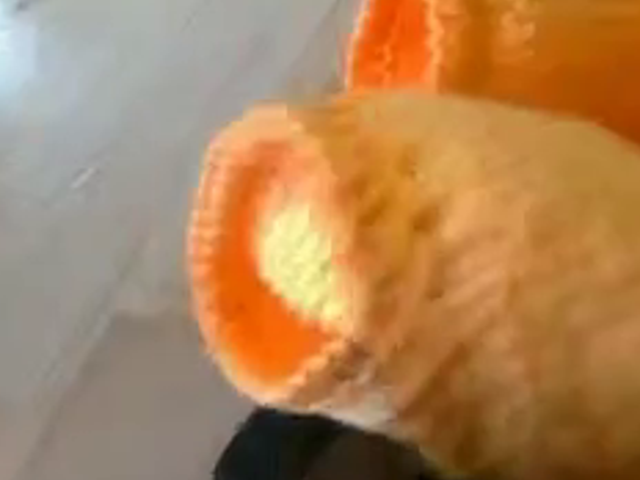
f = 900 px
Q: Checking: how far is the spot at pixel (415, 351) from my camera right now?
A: Roughly 69 mm.
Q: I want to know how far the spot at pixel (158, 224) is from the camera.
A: Roughly 156 mm.
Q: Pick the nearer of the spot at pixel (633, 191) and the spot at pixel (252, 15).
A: The spot at pixel (633, 191).
